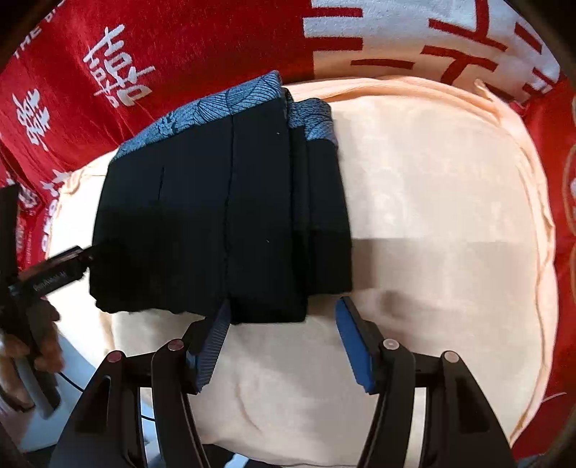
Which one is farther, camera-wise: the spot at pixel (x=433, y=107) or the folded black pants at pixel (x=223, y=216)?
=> The spot at pixel (x=433, y=107)
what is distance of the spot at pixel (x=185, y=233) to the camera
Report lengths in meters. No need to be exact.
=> Approximately 0.15 m
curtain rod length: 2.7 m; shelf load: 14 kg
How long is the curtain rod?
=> The curtain rod is 2.7 m long.
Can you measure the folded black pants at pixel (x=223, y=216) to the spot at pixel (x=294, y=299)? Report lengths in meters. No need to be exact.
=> Approximately 0.07 m
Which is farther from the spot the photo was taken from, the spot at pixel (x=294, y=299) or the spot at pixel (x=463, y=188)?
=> The spot at pixel (x=463, y=188)
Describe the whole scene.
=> A dark, folded garment with a blue patterned band lies on a cream surface bordered by red fabric with light and gold designs. Two black grippers reach in from the bottom. At the left edge, a hand is near another black device.
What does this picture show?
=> A robot's wrist camera looks down at a folded dark garment with blue trim on a cream surface, with two black grippers at the bottom edge.
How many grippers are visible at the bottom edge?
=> Two.
